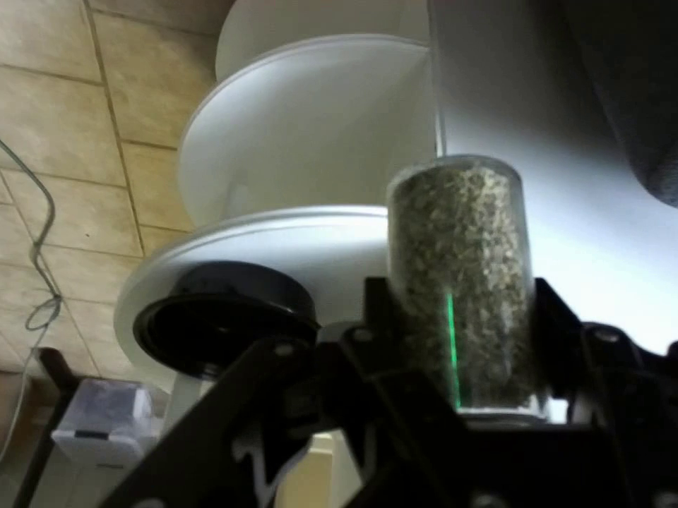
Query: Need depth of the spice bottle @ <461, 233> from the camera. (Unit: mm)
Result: The camera is 148 mm from the spice bottle @ <461, 233>.
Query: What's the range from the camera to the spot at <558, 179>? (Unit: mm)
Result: Around 480 mm.
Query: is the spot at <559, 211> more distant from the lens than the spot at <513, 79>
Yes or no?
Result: No
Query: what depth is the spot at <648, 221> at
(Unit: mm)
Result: Roughly 469 mm.
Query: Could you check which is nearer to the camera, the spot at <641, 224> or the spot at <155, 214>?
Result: The spot at <641, 224> is closer.
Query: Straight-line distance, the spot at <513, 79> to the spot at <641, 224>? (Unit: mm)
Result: Estimated: 215 mm.
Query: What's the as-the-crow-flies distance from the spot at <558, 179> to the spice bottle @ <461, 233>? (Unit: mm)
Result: Looks like 380 mm.
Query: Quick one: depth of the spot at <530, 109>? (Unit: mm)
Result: Its depth is about 540 mm.
